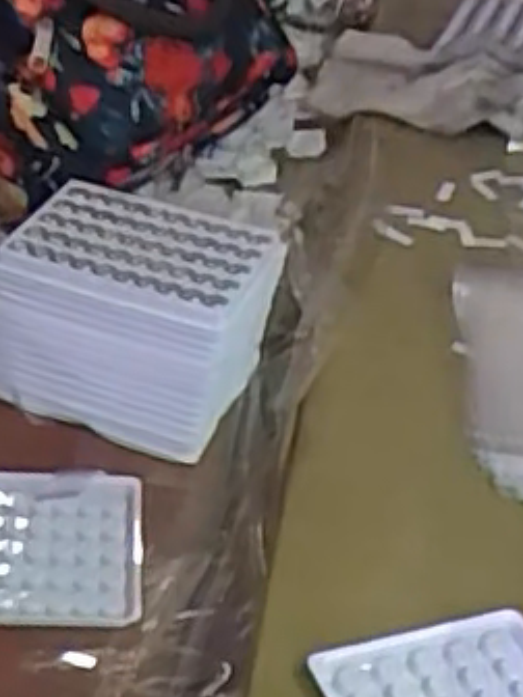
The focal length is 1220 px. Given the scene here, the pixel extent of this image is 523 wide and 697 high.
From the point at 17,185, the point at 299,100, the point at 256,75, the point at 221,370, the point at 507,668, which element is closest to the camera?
the point at 507,668

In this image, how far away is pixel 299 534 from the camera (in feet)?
1.760

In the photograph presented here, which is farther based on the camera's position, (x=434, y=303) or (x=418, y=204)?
(x=418, y=204)

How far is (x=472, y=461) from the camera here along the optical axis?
566mm

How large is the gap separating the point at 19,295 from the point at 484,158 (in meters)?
0.348

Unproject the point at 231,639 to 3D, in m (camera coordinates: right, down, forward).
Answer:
(-0.013, 0.126, 0.523)

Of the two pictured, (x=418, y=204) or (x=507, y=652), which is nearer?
(x=507, y=652)

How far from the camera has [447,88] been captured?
828 millimetres

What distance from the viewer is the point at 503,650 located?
479mm

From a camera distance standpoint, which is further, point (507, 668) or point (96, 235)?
point (96, 235)

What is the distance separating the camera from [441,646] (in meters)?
0.475

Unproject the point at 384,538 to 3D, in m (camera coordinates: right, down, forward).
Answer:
(0.053, 0.082, 0.529)

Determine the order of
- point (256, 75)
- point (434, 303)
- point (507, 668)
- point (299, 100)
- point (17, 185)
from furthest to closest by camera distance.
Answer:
point (299, 100) > point (256, 75) > point (17, 185) > point (434, 303) > point (507, 668)

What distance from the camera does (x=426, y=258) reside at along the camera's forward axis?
71.1 centimetres

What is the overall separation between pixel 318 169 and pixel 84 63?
7.52 inches

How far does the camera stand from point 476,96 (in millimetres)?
814

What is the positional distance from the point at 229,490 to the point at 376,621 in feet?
0.429

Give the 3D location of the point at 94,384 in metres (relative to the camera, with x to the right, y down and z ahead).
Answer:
(-0.084, 0.018, 0.614)

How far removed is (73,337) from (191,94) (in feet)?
0.752

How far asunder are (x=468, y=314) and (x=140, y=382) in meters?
0.185

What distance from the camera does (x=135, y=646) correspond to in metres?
0.516

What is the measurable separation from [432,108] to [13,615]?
46.7 centimetres

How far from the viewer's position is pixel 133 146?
29.23 inches
